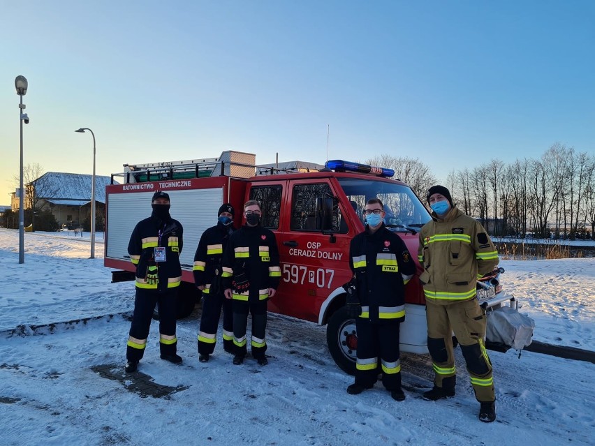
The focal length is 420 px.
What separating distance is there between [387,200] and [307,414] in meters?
2.70

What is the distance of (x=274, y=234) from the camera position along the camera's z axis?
526 centimetres

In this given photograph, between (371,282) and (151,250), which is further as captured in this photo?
(151,250)

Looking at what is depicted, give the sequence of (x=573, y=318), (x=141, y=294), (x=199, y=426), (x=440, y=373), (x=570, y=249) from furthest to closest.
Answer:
(x=570, y=249)
(x=573, y=318)
(x=141, y=294)
(x=440, y=373)
(x=199, y=426)

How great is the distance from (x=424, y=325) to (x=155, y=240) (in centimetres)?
312

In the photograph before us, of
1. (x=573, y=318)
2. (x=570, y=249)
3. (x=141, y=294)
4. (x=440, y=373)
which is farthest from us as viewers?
(x=570, y=249)

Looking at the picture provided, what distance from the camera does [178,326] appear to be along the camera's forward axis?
667 centimetres

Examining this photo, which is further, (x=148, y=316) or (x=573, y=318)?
(x=573, y=318)

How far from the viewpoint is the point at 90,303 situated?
777cm

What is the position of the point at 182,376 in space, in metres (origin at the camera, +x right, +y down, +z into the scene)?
(-1.24, 1.66, 4.55)

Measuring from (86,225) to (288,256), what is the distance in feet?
179

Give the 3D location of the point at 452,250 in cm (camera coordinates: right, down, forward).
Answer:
(140, 25, 382)

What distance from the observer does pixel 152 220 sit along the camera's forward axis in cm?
495

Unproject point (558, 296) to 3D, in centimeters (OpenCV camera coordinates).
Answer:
(555, 156, 896)

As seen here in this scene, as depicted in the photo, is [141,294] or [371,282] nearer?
[371,282]

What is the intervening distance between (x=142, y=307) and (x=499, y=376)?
412 centimetres

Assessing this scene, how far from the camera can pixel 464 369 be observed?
4.95 meters

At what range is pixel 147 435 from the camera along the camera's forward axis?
3295mm

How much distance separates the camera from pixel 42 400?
387cm

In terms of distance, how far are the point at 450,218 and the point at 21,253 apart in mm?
14819

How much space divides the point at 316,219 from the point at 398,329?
1601 mm

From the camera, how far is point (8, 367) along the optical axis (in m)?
4.71

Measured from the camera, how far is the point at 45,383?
14.0 feet
